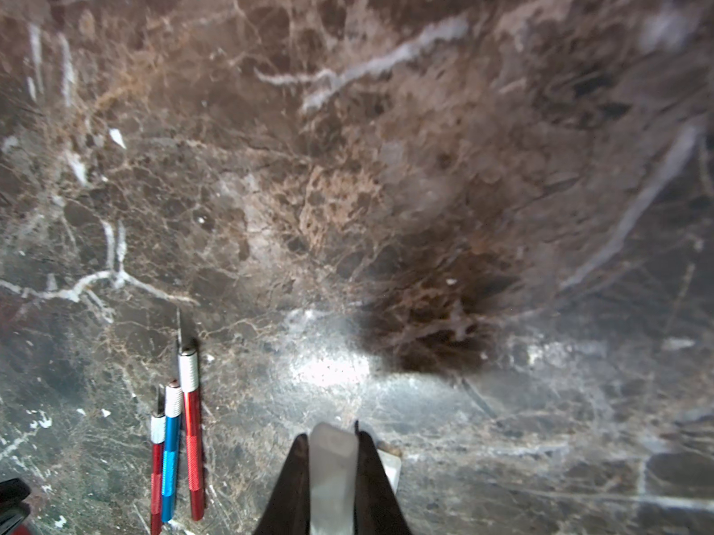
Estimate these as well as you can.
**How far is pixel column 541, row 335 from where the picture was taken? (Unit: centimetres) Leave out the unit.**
9.5

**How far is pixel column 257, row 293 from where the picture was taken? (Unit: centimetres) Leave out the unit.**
11.9

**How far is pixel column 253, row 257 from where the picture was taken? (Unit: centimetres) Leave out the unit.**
11.4

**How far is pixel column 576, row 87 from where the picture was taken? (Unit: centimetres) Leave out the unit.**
7.7

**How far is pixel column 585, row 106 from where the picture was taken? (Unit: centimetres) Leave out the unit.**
7.8

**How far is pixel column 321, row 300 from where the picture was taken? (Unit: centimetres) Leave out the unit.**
11.2

